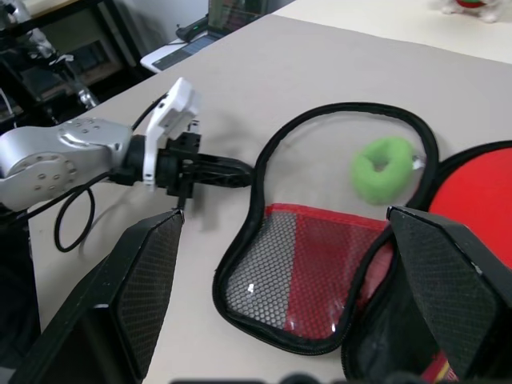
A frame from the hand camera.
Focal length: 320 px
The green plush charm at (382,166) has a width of 2.8 in.
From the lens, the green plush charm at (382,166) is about 12.6 in away.
